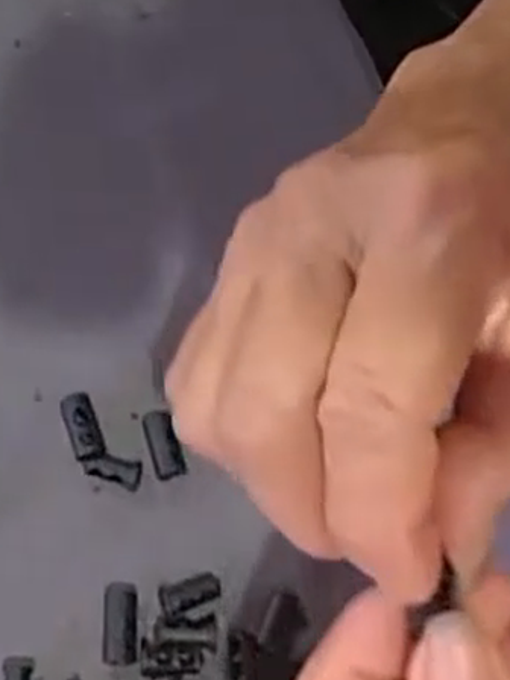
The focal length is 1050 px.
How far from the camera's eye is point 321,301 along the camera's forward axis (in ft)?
0.641

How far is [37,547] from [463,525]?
141 millimetres

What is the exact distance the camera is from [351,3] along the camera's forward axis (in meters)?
0.571

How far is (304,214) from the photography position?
0.197 meters

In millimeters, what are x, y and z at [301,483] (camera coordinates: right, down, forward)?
(8, 25, 195)

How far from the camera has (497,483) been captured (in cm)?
21.0

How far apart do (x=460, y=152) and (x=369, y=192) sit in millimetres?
18

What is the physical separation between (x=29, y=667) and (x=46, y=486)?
49mm

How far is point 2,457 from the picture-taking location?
309 mm

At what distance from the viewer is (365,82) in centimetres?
38.0

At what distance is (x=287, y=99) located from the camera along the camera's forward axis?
14.84 inches

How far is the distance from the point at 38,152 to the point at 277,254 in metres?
0.173

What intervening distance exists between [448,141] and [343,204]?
2.2 cm

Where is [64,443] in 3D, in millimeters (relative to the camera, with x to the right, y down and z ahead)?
(-56, 30, 312)

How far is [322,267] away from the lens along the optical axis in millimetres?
195

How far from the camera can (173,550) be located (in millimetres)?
304

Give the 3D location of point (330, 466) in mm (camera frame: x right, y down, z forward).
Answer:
(13, 22, 193)
